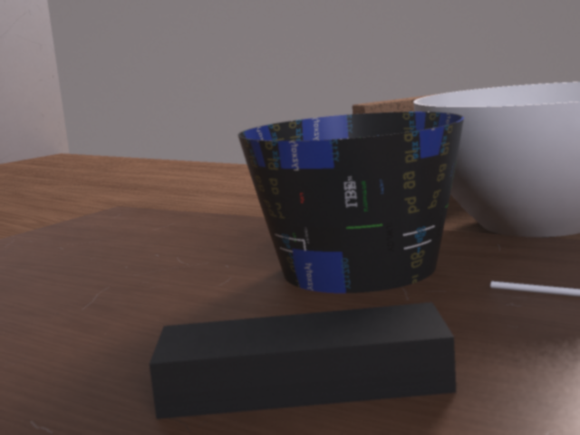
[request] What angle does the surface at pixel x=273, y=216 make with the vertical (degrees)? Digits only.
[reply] 13
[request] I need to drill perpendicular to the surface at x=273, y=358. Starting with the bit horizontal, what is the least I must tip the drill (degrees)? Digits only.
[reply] 1
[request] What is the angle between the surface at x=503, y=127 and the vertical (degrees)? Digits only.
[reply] 6
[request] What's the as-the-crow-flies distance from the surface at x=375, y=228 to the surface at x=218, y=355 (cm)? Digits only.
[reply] 12.3
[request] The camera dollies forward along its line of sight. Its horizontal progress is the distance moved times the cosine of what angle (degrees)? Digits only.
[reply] 12
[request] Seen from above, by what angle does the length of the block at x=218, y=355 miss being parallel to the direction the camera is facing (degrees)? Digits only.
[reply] 90
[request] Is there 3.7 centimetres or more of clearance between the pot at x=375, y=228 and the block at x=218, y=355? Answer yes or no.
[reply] Yes.
